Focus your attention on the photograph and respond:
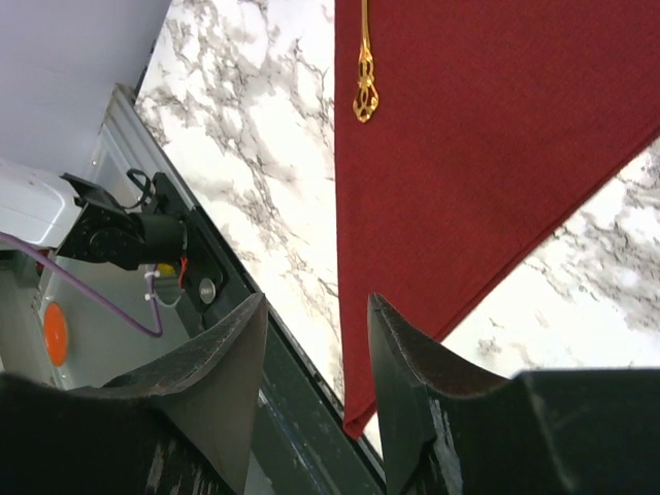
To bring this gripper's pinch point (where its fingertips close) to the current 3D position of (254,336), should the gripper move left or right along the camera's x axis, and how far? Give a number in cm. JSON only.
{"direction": "left", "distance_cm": 1.8}

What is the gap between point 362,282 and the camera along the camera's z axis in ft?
1.131

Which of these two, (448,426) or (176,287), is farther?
(176,287)

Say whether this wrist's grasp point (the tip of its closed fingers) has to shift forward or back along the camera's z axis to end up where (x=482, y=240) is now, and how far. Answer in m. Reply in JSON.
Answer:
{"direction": "forward", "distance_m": 0.136}

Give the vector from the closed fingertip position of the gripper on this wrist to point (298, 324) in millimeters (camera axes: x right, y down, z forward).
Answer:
(-28, 54, 251)

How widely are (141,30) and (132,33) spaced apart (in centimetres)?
1.4

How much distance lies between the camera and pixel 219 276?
18.32 inches

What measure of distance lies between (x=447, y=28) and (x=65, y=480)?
33.5cm

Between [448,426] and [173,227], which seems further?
[173,227]

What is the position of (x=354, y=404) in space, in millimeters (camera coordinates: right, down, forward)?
(18, 133, 347)

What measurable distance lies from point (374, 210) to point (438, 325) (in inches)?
4.14

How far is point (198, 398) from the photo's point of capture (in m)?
0.075

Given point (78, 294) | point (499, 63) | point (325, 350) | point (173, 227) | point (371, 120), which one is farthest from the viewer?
point (78, 294)

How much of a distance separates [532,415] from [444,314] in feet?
0.915

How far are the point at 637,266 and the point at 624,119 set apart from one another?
0.086 metres

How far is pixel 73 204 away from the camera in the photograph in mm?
380

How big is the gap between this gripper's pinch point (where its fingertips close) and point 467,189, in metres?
0.186

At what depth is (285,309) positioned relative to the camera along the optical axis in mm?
411

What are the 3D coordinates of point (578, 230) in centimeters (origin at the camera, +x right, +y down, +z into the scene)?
(15.3, -1.2, 25.1)

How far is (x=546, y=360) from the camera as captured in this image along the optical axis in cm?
26.4

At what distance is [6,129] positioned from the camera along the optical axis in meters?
0.578

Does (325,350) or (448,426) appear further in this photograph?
(325,350)

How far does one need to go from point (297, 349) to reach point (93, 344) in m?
0.483

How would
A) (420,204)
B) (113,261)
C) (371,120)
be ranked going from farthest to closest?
(113,261), (371,120), (420,204)

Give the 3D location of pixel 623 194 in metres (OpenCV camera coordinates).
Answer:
(0.171, -0.033, 0.236)

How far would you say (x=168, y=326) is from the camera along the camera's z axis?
1.781 feet

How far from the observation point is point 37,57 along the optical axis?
1.762ft
